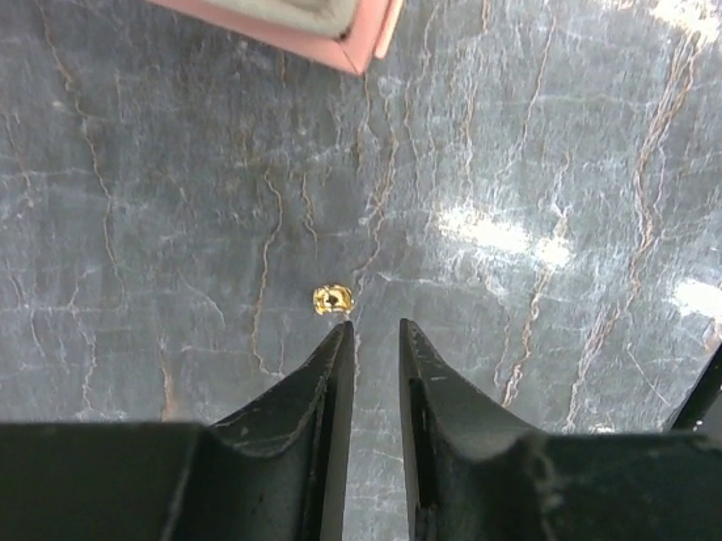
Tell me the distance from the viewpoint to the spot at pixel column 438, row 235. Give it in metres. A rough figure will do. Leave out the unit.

0.16

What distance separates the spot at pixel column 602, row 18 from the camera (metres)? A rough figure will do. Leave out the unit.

0.14

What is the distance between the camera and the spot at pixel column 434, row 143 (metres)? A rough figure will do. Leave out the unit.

0.15

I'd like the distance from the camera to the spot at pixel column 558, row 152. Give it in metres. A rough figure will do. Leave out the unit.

0.15

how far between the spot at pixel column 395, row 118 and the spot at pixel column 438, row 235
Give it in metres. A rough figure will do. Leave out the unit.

0.04

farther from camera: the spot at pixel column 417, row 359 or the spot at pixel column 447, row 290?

spot at pixel column 447, row 290

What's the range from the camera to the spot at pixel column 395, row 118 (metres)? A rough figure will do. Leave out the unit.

0.15

